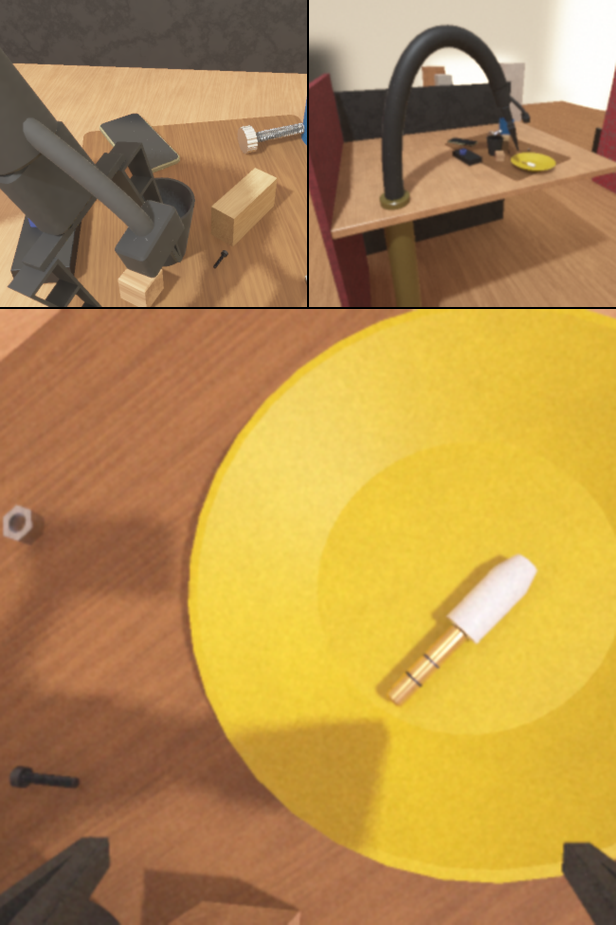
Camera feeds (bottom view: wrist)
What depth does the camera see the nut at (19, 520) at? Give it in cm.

Roughly 23.4 cm.

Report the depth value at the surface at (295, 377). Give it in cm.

Roughly 18.4 cm.

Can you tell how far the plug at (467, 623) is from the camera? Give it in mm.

Roughly 163 mm.

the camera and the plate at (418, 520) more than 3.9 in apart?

Yes.

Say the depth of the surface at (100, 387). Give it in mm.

Roughly 237 mm.

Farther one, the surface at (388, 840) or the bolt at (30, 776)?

The bolt at (30, 776).

